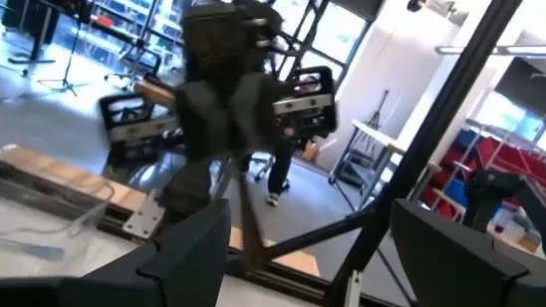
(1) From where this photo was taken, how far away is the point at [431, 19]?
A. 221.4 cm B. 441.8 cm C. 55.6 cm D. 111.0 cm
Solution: B.
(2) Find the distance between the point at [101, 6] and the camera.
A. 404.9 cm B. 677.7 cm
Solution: A.
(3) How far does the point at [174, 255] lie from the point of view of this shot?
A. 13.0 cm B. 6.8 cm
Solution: B.
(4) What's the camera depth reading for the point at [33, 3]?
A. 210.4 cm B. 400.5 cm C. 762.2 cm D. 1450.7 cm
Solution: B.
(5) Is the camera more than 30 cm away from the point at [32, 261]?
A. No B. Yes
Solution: B.
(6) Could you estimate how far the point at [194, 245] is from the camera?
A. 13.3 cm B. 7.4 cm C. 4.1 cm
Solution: B.
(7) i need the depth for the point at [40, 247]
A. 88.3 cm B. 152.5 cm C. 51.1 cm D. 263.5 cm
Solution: C.
